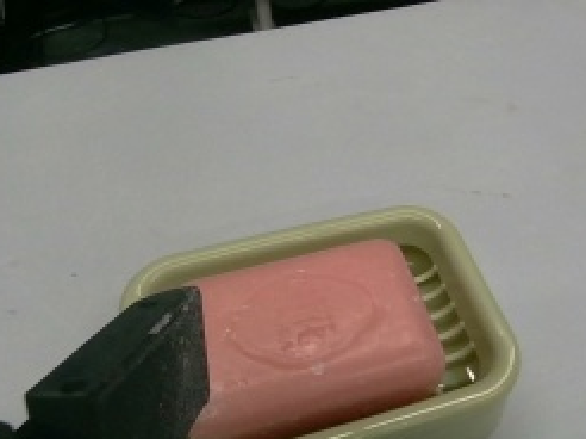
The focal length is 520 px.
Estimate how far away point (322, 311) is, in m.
0.16
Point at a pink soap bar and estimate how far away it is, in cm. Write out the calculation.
Pixel: (322, 344)
Endpoints: (283, 261), (324, 425)
Apparent size = sqrt((324 - 283)^2 + (425 - 261)^2) = 169 px
True size: about 5.3 cm
Depth = focal length * true size / apparent size = 520 * 5.3 / 169 = 16.3 cm
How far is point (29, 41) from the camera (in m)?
1.48
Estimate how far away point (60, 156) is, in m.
0.26
